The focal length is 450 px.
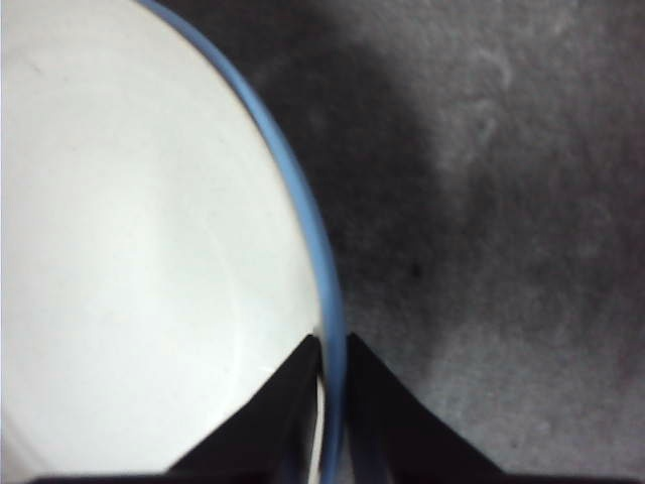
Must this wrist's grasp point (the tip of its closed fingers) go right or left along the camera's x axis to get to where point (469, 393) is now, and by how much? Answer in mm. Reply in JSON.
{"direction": "right", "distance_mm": 39}

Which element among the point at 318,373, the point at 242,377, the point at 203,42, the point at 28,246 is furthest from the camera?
the point at 28,246

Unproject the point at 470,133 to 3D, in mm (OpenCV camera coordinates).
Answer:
(37, -29, 122)

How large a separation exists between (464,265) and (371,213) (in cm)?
3.1

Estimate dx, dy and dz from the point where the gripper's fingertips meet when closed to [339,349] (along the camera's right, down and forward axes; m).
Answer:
(0.001, -0.006, -0.024)

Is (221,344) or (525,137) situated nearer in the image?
(525,137)

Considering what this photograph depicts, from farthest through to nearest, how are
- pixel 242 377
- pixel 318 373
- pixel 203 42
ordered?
pixel 242 377, pixel 203 42, pixel 318 373

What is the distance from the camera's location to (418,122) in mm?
127

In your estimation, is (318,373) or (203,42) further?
(203,42)

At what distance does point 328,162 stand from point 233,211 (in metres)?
0.033

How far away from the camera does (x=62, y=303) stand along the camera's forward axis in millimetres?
171

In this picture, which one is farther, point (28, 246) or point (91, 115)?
point (28, 246)

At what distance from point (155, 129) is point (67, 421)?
0.119 m

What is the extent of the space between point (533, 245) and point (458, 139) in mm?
35

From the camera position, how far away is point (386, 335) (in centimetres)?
13.9

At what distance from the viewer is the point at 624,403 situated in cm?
11.7

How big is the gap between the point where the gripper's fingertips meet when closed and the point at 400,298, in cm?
2.7

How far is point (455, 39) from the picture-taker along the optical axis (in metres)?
0.121

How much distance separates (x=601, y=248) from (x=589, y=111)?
0.112 ft

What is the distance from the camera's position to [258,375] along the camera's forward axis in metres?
0.145

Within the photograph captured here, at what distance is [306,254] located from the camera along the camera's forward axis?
0.130 m

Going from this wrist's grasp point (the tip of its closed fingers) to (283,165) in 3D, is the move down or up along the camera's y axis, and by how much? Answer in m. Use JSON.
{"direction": "up", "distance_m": 0.049}

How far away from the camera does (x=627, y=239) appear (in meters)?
0.112

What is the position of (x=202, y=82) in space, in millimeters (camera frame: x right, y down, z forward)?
(-36, -45, 129)

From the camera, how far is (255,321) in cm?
14.4

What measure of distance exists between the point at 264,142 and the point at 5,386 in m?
0.153

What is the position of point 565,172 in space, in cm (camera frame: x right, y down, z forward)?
(5.9, -1.7, 11.5)
